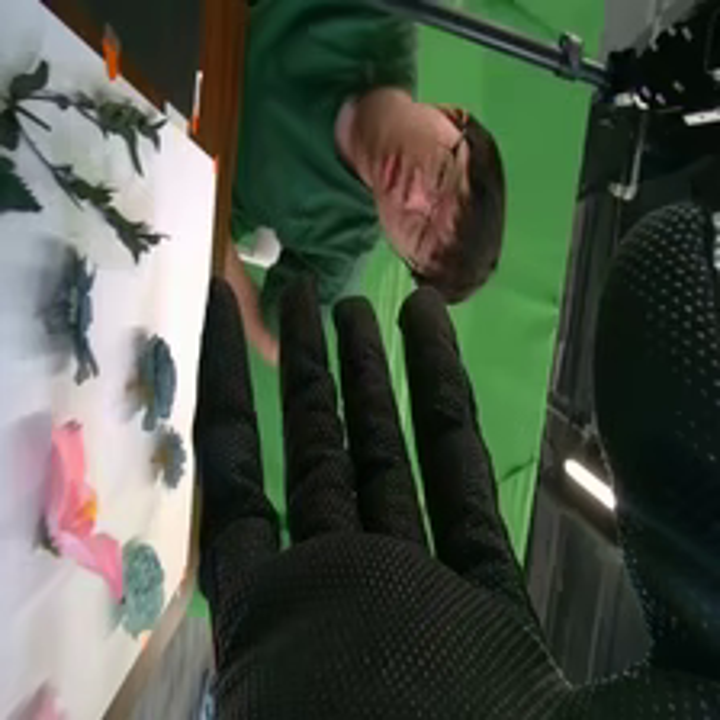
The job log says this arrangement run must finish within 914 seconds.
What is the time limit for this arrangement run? The run must finish within 914 seconds.
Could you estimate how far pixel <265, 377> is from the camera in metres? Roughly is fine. Roughly 1.3 m from the viewpoint.
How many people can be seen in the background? One person
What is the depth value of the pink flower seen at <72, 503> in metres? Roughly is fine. About 0.2 m.
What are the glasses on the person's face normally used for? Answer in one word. Seeing
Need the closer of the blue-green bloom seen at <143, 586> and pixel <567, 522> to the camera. Pretty sure it's the blue-green bloom seen at <143, 586>.
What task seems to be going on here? The gripper seems to be set up to handle items laid out on a white table.
